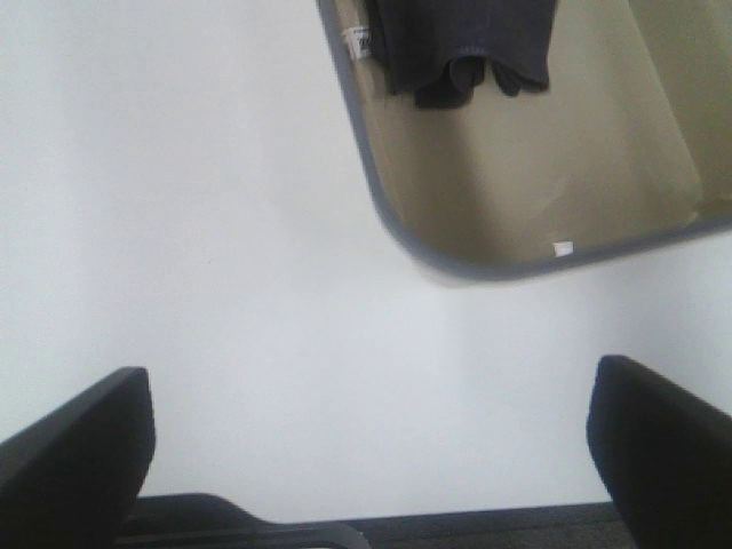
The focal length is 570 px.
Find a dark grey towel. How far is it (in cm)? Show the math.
Location: (463, 47)
Opposite edges: (371, 54), (547, 54)
Size in pixels = 547 - 371 = 176 px
Actual size ≈ 13.0 cm
Depth = focal length × actual size / size in pixels = 570 × 13.0 / 176 = 42.1 cm
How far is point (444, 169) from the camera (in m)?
0.434
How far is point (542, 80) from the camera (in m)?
0.429
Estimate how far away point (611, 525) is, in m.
0.394
